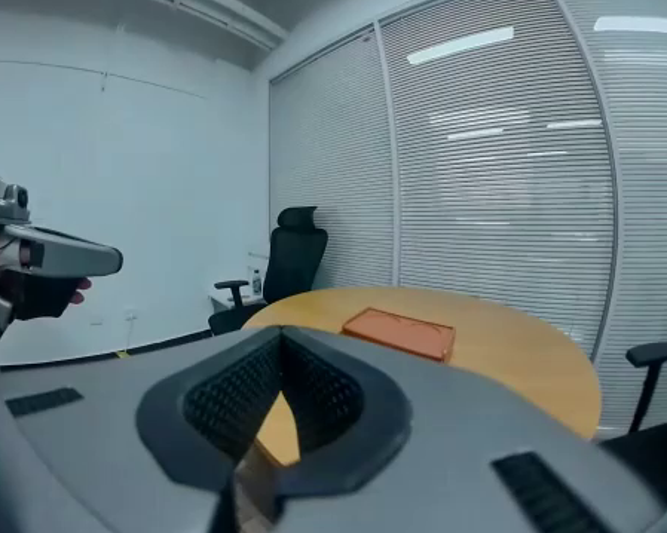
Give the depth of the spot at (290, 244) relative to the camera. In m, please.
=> 1.53 meters.
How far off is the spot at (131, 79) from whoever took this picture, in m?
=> 0.86 meters.
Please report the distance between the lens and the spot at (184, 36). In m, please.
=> 1.03 meters.
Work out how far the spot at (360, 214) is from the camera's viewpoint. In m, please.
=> 1.40 meters.
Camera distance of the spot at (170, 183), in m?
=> 1.36 meters.
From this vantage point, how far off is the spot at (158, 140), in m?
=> 1.19 meters.
